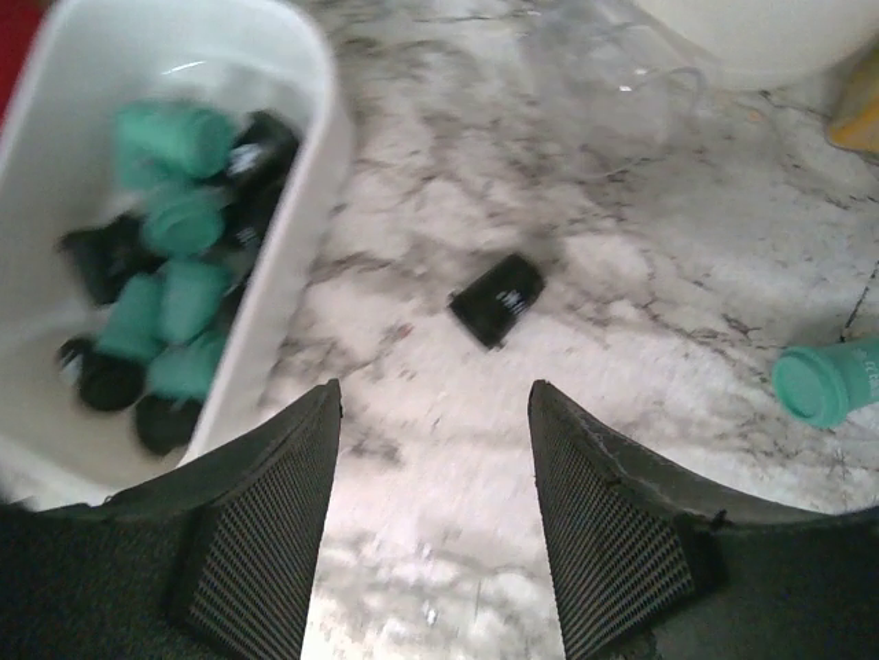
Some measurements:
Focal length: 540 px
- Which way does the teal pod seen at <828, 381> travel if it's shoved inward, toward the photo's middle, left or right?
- Left.
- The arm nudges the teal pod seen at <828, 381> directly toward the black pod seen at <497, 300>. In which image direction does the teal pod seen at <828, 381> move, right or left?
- Left.
